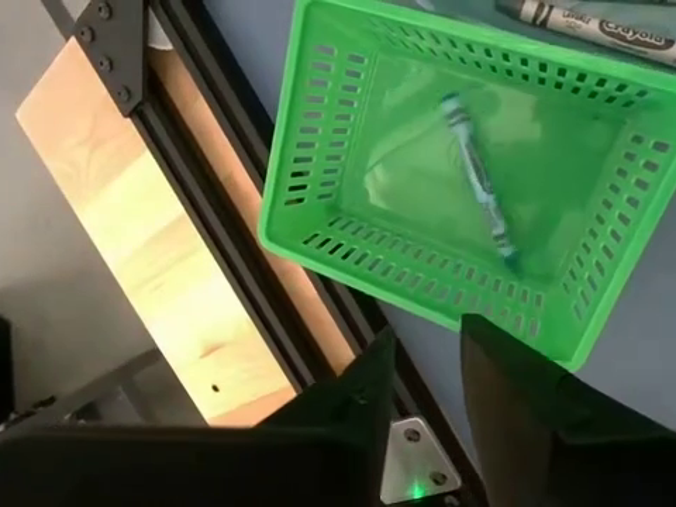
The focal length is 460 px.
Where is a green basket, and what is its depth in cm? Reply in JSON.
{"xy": [340, 241], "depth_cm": 23.0}
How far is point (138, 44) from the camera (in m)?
0.255
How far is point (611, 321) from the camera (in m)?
0.225
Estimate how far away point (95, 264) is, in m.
1.403
